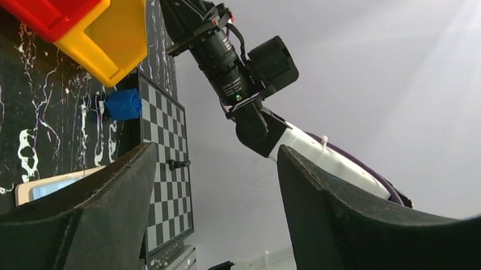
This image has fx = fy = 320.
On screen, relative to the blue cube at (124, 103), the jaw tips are lower.
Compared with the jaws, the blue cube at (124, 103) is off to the left.
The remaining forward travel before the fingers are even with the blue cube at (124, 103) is 0.216 meters.
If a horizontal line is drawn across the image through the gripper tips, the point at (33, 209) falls below it.
